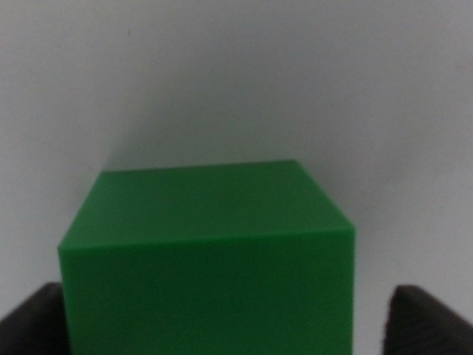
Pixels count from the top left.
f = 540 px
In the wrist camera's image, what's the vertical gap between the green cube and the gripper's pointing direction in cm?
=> Up 2.7 centimetres
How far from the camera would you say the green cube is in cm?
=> 9.5 centimetres
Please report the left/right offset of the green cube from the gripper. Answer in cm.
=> Left 0.5 centimetres
